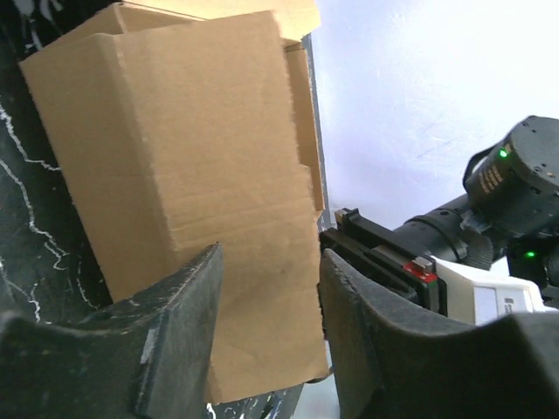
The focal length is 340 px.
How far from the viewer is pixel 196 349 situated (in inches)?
4.05

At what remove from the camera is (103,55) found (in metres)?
0.124

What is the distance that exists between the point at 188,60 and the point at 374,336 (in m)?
0.112

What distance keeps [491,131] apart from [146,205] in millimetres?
673

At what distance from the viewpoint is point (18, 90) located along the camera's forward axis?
5.78 inches

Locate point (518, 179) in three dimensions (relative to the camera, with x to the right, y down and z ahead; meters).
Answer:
(0.143, -0.019, 0.197)

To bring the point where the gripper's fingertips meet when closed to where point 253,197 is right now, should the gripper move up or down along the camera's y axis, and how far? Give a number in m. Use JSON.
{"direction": "up", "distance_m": 0.025}

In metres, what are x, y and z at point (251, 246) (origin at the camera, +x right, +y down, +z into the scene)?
(-0.010, 0.015, 0.152)

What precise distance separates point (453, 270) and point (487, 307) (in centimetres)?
2.6

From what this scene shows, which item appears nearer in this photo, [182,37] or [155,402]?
[155,402]

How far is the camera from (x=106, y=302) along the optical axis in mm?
187

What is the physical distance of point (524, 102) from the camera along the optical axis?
59.0 cm

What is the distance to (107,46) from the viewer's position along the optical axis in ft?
0.401

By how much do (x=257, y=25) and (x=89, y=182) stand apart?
0.101 meters

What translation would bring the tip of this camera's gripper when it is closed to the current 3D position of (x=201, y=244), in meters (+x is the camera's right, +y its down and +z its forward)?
(-0.030, -0.004, 0.001)

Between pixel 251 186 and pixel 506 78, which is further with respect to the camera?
pixel 506 78

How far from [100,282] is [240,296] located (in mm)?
82

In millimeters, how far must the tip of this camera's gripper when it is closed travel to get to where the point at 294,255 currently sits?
12

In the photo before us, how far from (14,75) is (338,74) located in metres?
0.610

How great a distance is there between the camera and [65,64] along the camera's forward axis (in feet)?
0.440

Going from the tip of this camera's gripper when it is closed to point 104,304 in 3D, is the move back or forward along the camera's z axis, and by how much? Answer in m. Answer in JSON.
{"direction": "forward", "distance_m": 0.037}

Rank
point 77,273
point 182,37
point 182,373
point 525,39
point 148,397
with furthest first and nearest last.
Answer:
point 525,39 → point 77,273 → point 182,37 → point 182,373 → point 148,397

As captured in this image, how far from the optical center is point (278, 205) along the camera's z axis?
0.145m

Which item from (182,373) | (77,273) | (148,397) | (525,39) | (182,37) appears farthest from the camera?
(525,39)

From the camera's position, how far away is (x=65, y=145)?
6.04 inches

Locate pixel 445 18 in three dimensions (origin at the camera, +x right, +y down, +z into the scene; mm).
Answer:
(296, -333, 583)

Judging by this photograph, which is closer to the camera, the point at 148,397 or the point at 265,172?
the point at 148,397
